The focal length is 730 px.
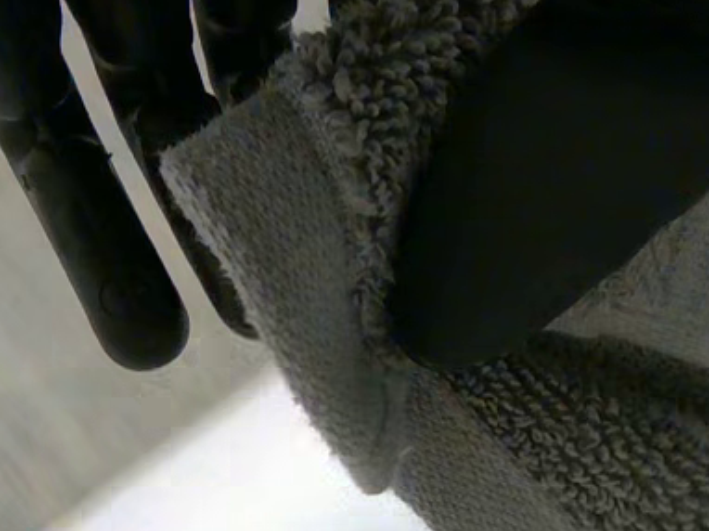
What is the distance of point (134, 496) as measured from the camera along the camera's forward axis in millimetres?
572

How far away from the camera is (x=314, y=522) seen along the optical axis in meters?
0.410

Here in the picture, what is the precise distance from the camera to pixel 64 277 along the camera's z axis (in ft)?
1.896

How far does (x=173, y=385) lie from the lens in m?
0.621

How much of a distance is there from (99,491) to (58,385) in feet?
0.338

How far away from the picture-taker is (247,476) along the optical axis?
1.645ft

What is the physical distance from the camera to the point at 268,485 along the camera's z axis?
47.7 centimetres

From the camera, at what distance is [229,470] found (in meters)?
0.525

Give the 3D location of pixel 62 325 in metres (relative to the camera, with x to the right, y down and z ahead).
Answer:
(-0.236, 0.049, 0.584)

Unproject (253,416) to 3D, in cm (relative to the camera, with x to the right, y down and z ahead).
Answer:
(-8.2, 12.3, 58.2)

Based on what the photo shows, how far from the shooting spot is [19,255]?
56.4 cm

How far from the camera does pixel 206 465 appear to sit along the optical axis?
1.811ft

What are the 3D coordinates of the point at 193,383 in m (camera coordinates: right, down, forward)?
(-0.140, 0.103, 0.626)
